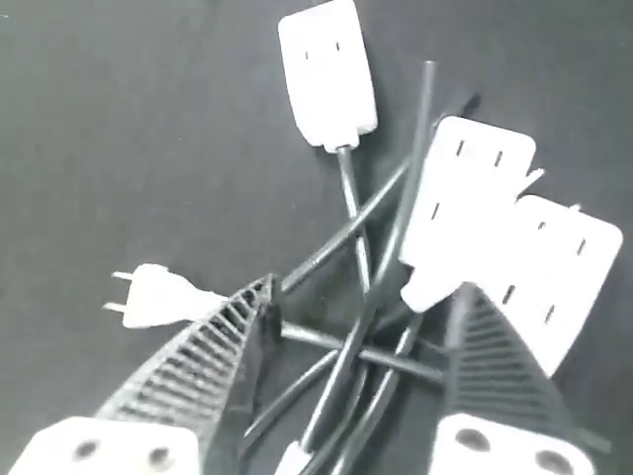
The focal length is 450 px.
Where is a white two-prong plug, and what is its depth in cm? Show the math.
Pixel: (158, 296)
Edges: (167, 268), (175, 323)
Size in pixels = √((175 − 167)² + (323 − 268)²) = 56 px
True size ≈ 2.3 cm
Depth = focal length × true size / size in pixels = 450 × 2.3 / 56 = 18.5 cm
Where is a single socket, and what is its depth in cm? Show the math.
Pixel: (326, 70)
Edges: (287, 87), (369, 68)
Size in pixels = √((369 − 287)² + (87 − 68)²) = 84 px
True size ≈ 3.1 cm
Depth = focal length × true size / size in pixels = 450 × 3.1 / 84 = 16.6 cm
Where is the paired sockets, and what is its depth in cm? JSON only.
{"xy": [495, 217], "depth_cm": 13.8}
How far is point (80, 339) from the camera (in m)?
0.19
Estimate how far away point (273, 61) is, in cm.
18.9
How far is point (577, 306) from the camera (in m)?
0.13
